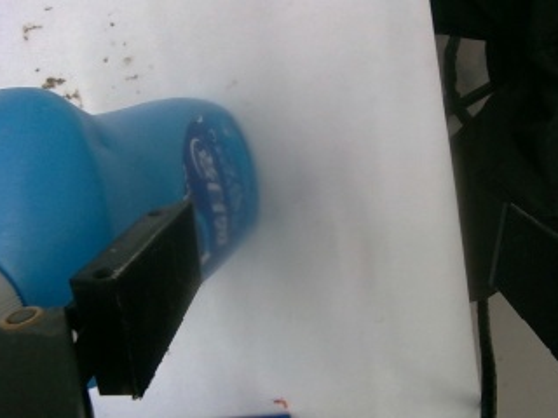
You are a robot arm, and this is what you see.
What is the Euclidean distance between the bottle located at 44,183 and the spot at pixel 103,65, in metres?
The real-world distance between the bottle located at 44,183 and the spot at pixel 103,65 is approximately 0.183 metres.
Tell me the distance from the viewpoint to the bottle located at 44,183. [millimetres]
The range from the camera to the bottle located at 44,183 is 94 millimetres.
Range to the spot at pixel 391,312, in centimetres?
The spot at pixel 391,312 lies at roughly 25.5 centimetres from the camera.
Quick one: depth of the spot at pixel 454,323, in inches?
From the viewpoint of this photo, the spot at pixel 454,323 is 9.8 inches away.
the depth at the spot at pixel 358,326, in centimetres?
In camera coordinates, the spot at pixel 358,326 has a depth of 26.2 centimetres.
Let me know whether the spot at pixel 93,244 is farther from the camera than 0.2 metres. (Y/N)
N
